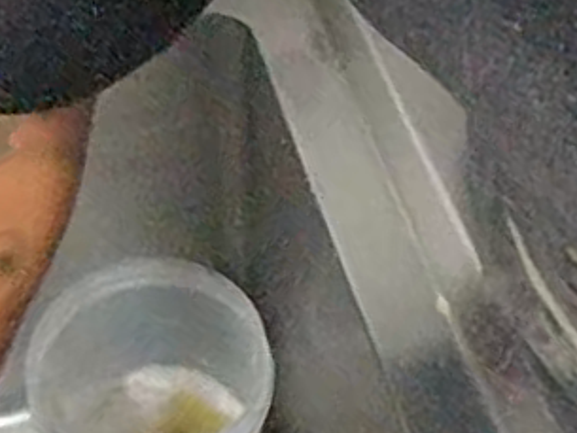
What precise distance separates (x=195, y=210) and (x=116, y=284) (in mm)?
79

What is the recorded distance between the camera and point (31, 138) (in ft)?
1.42

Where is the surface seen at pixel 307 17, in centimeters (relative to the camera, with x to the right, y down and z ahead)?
(1.1, -11.7, 63.7)

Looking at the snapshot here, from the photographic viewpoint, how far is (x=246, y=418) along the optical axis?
69.2 centimetres

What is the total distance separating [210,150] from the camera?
29.87 inches

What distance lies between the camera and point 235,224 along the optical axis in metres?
0.77

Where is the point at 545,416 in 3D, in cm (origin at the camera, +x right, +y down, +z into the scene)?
(11.3, 8.8, 46.3)

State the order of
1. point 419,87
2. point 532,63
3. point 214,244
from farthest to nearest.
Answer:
point 214,244 > point 419,87 > point 532,63

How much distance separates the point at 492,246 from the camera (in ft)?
1.62

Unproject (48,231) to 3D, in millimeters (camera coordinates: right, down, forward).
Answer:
(-103, 7, 455)

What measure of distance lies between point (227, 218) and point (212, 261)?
3.4 cm

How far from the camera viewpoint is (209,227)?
0.77 metres

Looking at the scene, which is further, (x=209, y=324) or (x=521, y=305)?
(x=209, y=324)

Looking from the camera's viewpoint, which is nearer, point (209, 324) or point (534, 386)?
point (534, 386)

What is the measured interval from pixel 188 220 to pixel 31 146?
33.4 cm

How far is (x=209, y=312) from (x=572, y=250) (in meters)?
0.51

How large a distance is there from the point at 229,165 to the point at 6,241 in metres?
0.34

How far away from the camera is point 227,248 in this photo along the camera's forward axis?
0.77 m

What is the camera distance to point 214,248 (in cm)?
77.0

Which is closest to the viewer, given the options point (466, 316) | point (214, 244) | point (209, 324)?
point (466, 316)

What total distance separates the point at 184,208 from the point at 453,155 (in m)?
0.26

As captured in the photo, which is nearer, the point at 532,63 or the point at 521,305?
the point at 532,63

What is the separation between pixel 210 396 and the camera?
2.801 ft
